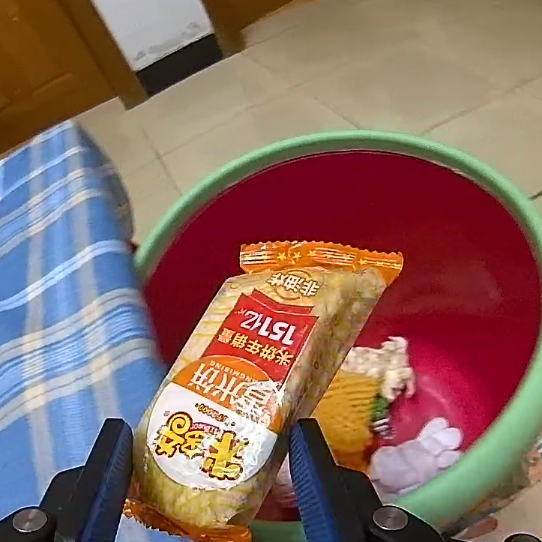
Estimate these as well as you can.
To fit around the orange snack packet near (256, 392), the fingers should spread 1.5 inches.
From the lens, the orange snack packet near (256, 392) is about 4.5 inches away.
